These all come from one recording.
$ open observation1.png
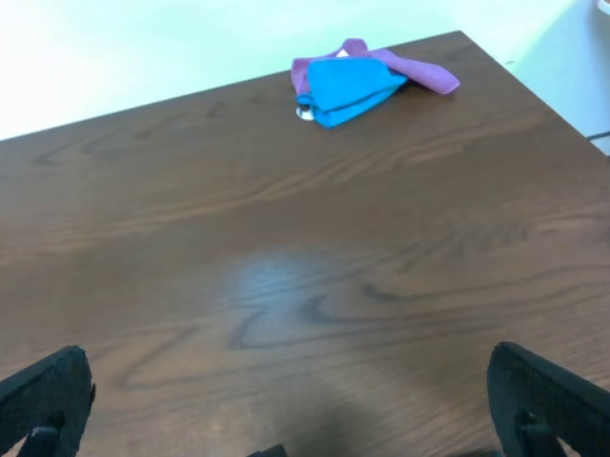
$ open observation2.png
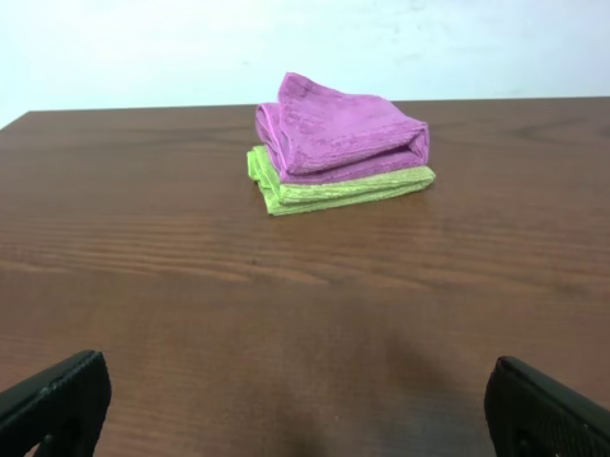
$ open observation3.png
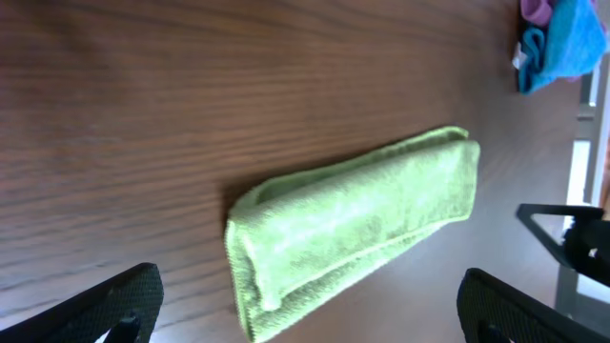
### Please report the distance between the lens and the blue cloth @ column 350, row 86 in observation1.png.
Roughly 0.699 m from the viewpoint.

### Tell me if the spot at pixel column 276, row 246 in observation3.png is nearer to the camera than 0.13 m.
No.

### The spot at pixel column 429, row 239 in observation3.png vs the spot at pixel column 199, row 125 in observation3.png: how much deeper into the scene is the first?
By about 0.183 m.

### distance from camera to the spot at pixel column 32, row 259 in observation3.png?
About 0.147 m.

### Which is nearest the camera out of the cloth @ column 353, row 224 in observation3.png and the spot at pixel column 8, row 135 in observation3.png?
That would be the spot at pixel column 8, row 135 in observation3.png.

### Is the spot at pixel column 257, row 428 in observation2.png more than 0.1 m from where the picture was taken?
Yes.

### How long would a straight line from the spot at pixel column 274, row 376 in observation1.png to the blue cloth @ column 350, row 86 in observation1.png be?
Straight line: 0.485 m.

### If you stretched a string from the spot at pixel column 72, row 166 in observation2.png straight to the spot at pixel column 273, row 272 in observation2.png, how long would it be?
Looks like 0.334 m.

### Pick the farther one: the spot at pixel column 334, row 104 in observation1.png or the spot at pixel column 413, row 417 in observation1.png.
My answer is the spot at pixel column 334, row 104 in observation1.png.

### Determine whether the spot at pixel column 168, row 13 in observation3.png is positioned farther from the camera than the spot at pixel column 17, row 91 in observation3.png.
Yes.

